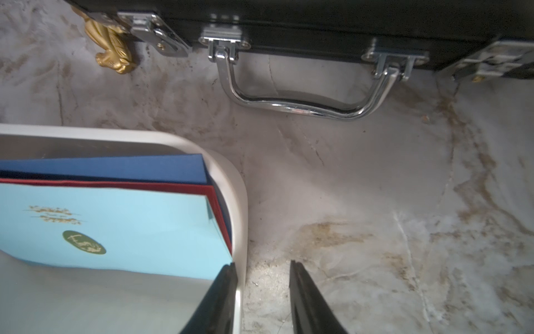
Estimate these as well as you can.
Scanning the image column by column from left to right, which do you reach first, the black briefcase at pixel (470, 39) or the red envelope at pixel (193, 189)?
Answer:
the red envelope
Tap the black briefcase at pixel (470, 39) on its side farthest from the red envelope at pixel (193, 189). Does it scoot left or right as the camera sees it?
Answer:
left
